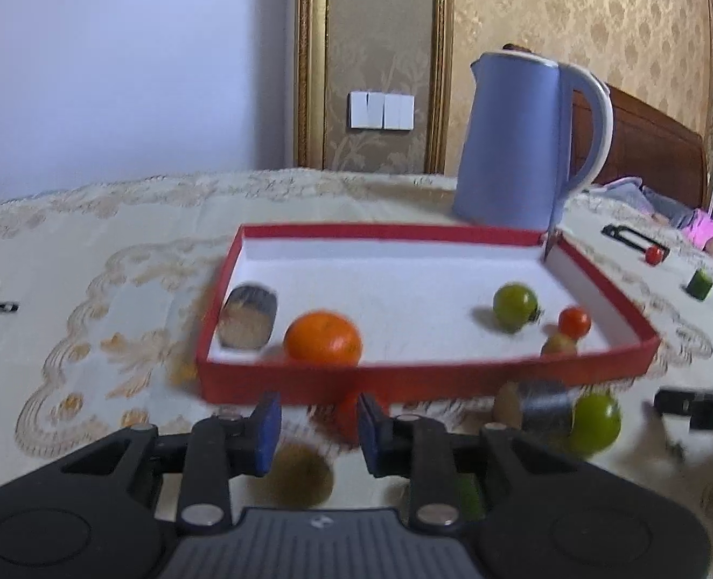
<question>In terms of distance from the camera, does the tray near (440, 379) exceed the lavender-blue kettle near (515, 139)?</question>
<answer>No.</answer>
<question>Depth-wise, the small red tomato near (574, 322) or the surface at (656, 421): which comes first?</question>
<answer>The surface at (656, 421).</answer>
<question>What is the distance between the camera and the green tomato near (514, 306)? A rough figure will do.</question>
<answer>0.28 meters.</answer>
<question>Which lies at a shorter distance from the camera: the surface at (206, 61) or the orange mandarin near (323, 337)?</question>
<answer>The orange mandarin near (323, 337).</answer>
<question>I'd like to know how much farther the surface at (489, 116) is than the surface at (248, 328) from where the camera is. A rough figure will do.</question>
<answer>0.21 meters.</answer>
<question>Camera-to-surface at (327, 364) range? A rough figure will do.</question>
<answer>0.20 meters.</answer>
